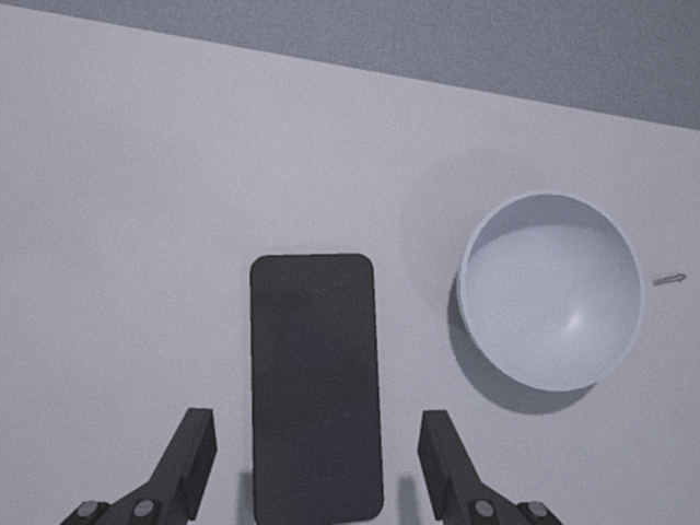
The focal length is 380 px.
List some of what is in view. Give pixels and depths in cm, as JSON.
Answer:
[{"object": "phone", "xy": [315, 389], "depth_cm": 22.3}, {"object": "bolt", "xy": [671, 278], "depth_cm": 27.8}, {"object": "bowl", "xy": [551, 290], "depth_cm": 26.1}]

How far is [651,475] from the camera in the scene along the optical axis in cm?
26.5

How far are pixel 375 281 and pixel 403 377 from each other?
0.205 ft

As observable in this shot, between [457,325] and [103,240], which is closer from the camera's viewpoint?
[103,240]

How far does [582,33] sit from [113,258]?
1.296m

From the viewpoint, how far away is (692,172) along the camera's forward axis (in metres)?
0.294

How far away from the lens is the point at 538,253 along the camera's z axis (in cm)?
26.2

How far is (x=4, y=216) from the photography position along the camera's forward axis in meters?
0.210

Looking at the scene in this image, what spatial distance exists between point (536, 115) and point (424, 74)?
0.788 meters

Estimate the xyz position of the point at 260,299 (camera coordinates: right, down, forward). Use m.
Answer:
(-0.053, 0.022, 0.223)

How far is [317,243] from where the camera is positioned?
9.45 inches

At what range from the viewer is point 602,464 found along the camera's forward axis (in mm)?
259

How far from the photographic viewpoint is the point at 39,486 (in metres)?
0.201

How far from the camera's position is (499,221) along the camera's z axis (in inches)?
9.66

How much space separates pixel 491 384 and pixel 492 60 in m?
1.005

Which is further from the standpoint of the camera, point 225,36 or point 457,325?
point 225,36

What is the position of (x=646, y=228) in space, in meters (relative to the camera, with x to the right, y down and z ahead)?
(0.211, -0.024, 0.283)

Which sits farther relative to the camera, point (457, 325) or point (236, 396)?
point (457, 325)
